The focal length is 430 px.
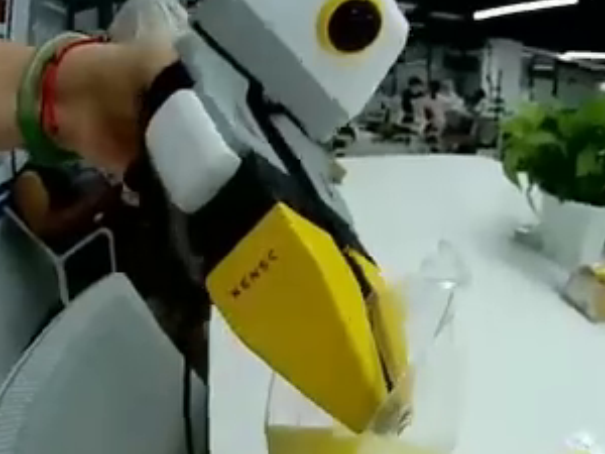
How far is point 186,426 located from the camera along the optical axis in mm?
388

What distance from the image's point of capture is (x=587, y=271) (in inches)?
20.91

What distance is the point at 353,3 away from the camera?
0.14m

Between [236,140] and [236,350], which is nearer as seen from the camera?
[236,140]

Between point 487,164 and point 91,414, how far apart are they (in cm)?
179.1

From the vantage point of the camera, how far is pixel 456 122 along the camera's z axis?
495.9 cm

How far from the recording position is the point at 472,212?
103.4 centimetres

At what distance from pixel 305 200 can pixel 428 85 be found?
19.133 feet

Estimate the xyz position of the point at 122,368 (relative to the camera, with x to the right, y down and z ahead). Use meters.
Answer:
(-0.171, 0.120, 0.351)

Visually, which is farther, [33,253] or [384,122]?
[384,122]

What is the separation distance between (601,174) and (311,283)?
725 mm

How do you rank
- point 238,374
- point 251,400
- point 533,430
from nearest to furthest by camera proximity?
point 533,430 → point 251,400 → point 238,374

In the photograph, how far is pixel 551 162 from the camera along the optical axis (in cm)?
66.1

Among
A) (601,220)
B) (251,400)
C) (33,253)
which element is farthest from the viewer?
(33,253)

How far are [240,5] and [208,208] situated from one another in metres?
0.08

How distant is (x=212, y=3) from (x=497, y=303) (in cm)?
58.9

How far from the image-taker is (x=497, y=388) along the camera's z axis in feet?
1.34

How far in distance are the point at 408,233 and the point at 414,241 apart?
0.06 meters

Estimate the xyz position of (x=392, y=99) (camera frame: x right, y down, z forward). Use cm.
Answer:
(111.1, -168.9, 535.6)

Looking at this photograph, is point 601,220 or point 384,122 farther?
point 384,122

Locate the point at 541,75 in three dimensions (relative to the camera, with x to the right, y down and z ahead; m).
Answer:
(3.099, -2.189, 4.903)

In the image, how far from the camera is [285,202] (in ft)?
0.33

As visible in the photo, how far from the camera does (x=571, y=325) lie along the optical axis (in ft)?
1.65
